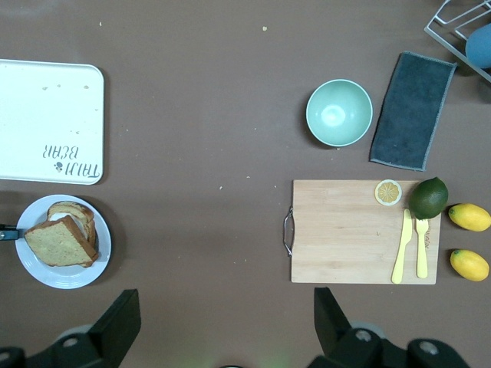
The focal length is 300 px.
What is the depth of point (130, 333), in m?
0.137
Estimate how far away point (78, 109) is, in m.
0.662
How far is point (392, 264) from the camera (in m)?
0.663
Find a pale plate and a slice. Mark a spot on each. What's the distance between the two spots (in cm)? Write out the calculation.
Pale plate: at (70, 276), depth ~ 68.3 cm
Slice: at (57, 241), depth ~ 62.1 cm
Gap in the image plane ~ 9.2 cm
Depth gap = 68.3 - 62.1 = 6.2 cm
Total distance = sqrt(gap in the image plane**2 + depth gap**2) = sqrt(9.2**2 + 6.2**2) = 11.1 cm
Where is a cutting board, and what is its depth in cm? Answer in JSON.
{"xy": [347, 239], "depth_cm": 66.1}
